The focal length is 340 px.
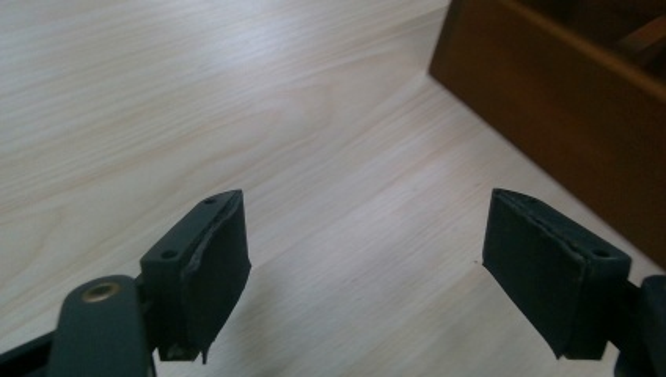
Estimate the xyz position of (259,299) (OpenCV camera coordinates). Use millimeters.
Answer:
(-25, 38, 117)

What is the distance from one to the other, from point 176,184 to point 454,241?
0.374 feet

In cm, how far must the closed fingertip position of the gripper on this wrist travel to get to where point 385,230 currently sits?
2.6

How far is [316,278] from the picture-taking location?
0.12 meters

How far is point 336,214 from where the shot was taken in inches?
5.35

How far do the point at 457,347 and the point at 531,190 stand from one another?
2.97 inches

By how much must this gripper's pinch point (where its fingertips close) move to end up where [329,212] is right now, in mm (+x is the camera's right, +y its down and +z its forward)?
(-12, 3, 24)

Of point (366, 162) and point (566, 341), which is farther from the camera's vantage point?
point (366, 162)

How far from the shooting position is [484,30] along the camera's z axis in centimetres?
14.2

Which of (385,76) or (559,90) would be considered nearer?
(559,90)

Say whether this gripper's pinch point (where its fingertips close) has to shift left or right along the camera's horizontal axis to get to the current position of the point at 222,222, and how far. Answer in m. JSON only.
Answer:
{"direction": "left", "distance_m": 0.036}

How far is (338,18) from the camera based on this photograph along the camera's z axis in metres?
0.20

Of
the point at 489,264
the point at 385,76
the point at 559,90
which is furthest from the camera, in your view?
the point at 385,76

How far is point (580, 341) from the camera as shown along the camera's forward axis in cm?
6.3

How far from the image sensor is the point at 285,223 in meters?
0.13

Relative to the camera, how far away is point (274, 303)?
117 millimetres

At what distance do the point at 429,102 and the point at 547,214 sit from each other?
4.20 inches

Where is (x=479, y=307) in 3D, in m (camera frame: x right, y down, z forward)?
(0.053, 0.042, 0.120)

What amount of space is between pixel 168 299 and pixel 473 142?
14.3 cm

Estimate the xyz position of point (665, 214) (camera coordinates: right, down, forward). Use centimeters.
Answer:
(11.6, 0.9, 11.8)

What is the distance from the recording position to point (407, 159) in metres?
0.15

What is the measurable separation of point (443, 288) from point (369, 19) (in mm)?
162

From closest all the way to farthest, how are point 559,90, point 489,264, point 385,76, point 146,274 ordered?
point 146,274 → point 489,264 → point 559,90 → point 385,76

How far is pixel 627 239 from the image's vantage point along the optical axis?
132 millimetres

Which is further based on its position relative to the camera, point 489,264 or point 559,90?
point 559,90

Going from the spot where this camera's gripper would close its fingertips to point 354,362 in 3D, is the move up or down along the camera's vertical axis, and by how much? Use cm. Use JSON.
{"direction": "down", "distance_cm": 4.9}

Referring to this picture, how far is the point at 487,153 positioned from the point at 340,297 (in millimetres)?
95
